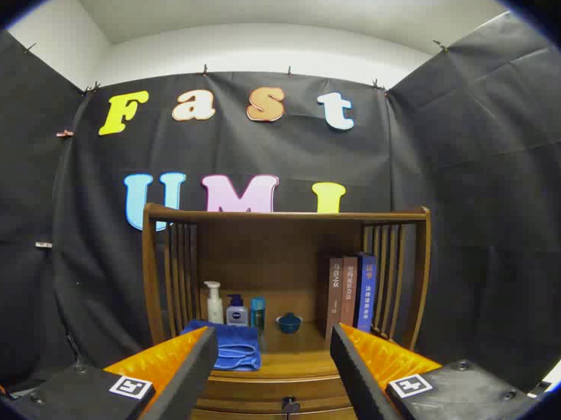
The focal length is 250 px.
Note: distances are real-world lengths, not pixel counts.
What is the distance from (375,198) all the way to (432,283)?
0.561 meters

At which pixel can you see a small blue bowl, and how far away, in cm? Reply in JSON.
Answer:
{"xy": [289, 322], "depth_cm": 63.1}

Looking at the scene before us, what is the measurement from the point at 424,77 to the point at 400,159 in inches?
24.75

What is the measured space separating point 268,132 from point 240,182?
1.115ft

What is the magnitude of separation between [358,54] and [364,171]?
3.985 ft

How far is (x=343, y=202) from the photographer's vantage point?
1.163 meters

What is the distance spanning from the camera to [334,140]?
124.1 cm

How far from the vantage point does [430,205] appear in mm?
1029

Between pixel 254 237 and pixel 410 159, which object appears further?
pixel 410 159

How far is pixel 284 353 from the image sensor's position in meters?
0.508

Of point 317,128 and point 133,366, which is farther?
point 317,128

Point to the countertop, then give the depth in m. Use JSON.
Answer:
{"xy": [299, 354], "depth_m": 0.500}

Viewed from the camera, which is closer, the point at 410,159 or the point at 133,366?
the point at 133,366

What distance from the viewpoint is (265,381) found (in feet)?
1.237

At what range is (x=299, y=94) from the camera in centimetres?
129.6

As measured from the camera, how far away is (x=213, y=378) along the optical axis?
1.231 feet

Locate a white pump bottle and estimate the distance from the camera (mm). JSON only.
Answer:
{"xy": [214, 303], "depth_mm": 601}

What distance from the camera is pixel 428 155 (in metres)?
1.069

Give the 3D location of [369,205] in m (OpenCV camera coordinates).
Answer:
(0.442, -0.033, 1.180)

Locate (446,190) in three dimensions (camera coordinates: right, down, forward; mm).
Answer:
(757, -119, 948)

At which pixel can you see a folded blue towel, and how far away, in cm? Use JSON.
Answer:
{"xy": [233, 346], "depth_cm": 44.6}
